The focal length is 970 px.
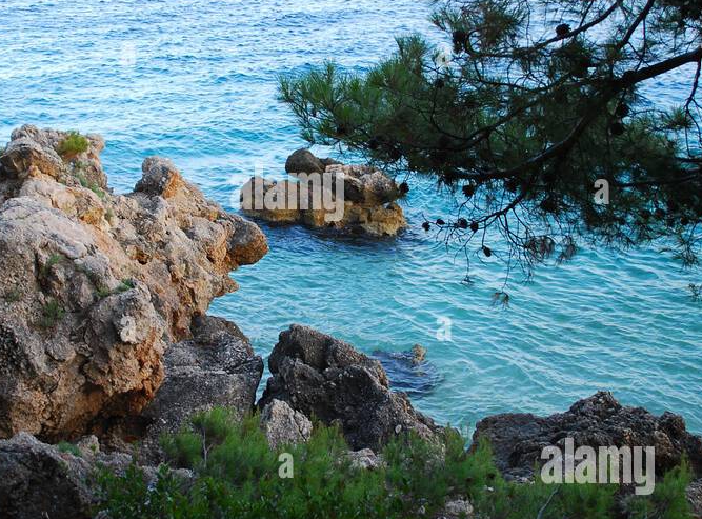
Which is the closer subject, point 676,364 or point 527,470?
point 527,470

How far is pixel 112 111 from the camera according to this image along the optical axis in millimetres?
35771

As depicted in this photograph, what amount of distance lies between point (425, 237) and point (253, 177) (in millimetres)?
5294

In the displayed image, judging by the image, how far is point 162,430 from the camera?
1311cm

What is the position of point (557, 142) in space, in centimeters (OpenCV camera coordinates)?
(166, -95, 801)

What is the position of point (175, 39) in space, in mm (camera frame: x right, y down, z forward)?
(-8893, -11116, 48577)

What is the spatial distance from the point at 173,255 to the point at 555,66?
1232 centimetres

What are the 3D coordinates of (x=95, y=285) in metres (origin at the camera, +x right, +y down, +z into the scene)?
(-3.55, 0.36, 13.33)

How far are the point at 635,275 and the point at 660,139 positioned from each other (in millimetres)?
15090

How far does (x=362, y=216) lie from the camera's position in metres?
24.6

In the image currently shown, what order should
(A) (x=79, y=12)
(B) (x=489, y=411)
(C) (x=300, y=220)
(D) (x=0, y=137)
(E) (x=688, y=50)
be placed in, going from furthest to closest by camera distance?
(A) (x=79, y=12)
(D) (x=0, y=137)
(C) (x=300, y=220)
(B) (x=489, y=411)
(E) (x=688, y=50)

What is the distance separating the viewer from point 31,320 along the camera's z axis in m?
12.6

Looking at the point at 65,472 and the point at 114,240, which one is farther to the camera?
the point at 114,240

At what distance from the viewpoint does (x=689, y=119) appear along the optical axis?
8453 mm

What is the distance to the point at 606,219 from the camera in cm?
840

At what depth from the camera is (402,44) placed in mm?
8735

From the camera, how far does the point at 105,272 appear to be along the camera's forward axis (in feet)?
44.5

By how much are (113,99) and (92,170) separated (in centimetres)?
1867

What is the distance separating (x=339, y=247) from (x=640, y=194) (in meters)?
15.4

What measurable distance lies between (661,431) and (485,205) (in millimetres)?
5229

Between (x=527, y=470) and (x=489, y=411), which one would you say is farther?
(x=489, y=411)

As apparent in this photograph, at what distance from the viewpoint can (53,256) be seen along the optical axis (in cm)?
1314

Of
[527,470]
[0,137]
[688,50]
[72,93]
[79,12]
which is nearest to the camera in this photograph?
[688,50]
